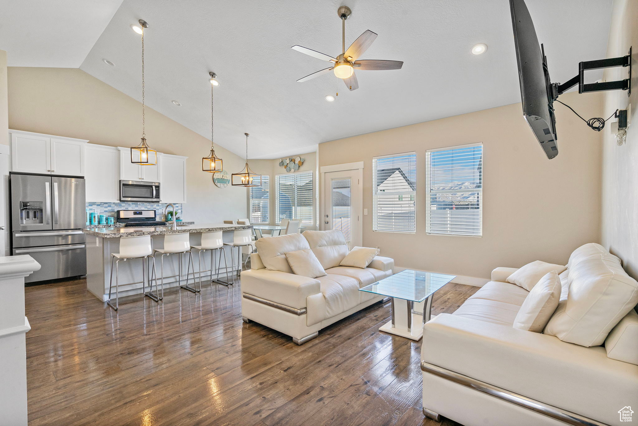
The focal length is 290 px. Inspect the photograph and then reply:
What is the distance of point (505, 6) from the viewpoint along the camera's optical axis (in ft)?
9.01

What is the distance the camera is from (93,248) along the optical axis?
402cm

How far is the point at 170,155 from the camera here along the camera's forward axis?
6574mm

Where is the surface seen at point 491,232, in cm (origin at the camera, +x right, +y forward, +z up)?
(257, 436, -30)

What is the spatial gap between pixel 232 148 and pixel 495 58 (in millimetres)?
6206

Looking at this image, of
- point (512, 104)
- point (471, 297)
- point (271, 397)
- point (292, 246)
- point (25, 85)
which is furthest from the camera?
point (25, 85)

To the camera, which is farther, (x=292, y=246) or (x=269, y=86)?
(x=269, y=86)

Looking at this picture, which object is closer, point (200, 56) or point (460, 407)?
point (460, 407)

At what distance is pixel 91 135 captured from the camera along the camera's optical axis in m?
5.69

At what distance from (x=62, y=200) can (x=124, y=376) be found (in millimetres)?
4288

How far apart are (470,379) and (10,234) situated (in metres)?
6.38

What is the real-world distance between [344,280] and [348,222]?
3016 mm

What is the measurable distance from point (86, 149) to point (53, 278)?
2.34m

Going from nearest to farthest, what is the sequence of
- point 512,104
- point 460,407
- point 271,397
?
point 460,407 < point 271,397 < point 512,104

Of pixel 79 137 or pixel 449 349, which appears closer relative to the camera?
pixel 449 349

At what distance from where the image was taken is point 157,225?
252 inches

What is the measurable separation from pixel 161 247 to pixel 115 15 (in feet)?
10.9

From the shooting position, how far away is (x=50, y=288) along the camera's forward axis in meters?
4.47

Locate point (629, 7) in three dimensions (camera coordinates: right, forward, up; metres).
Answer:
(2.03, 1.91, 1.34)

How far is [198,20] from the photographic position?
3.75m

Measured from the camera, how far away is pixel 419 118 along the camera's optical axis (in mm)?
4914

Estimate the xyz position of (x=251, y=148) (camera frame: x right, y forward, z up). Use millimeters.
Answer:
(-1763, 7617, 1678)

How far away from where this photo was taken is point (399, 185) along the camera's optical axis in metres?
5.32
